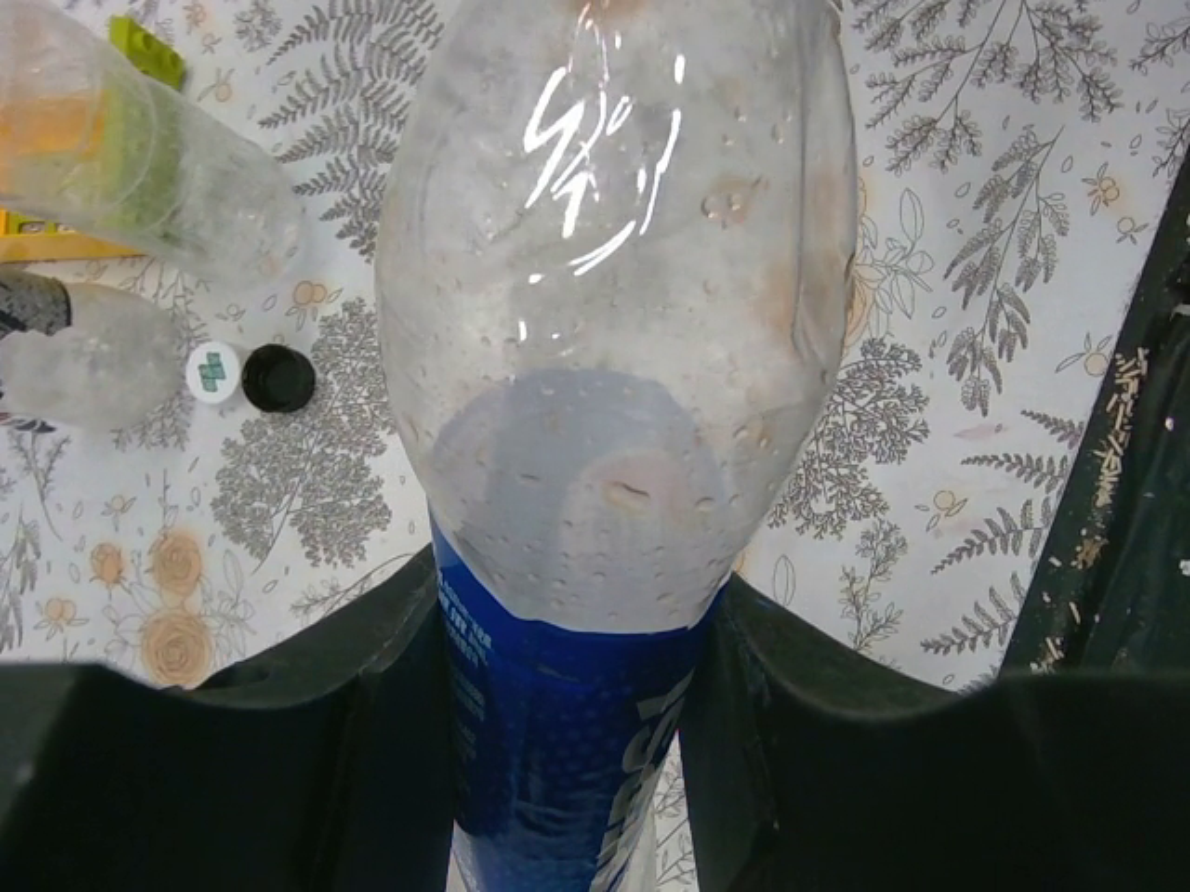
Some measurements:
After rotating the picture a whole turn, is the bottle located at [618, 222] on the left or right of the black cap located at [279, 376]?
Right

Would the white cap located at [212, 367] lead if the white cap located at [212, 367] and the blue label located at [564, 714] got reeled in toward the camera together?
No

Seen from the camera, does reaching the bottle located at [618, 222] from its right put the hand between the white cap located at [212, 367] and the bottle located at [618, 222]?
No

In a camera coordinate system whose z axis points into the scene, would the black cap located at [279, 376] sit at a lower z than the blue label located at [564, 714]?
No

